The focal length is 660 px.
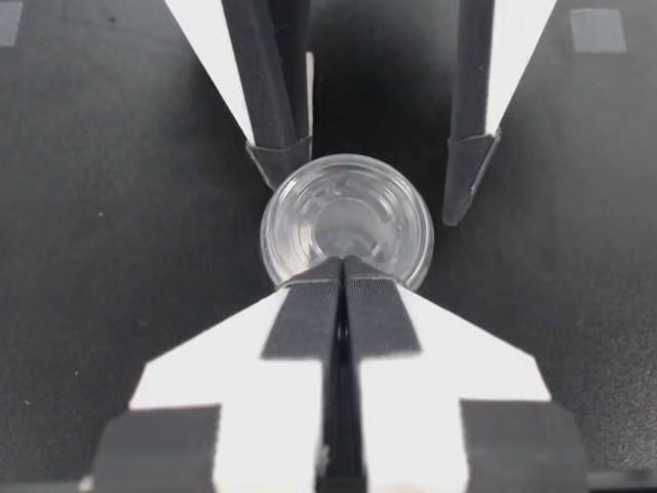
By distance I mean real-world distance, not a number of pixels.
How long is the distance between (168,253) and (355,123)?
0.073 m

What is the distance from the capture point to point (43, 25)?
0.745ft

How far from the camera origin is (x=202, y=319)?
194mm

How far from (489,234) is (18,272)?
0.145 metres

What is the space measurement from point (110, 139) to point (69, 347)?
6.9cm

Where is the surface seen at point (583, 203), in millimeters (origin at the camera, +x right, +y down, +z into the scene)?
(75, -13, 209)

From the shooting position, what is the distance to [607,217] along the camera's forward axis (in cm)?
20.8

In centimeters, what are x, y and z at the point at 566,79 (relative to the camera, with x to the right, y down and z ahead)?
(7.4, -5.6, 22.4)

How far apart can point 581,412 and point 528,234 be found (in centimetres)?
5.5

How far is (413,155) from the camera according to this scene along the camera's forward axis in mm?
213

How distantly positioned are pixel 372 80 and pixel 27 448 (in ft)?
0.503

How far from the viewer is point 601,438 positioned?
18.6cm

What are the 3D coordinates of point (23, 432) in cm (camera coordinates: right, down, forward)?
(-9.1, 5.3, 18.3)

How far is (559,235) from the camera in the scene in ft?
0.674

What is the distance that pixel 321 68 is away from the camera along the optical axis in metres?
0.222

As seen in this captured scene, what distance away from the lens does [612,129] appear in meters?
0.218

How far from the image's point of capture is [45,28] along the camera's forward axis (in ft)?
0.744

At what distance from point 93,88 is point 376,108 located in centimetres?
9.5
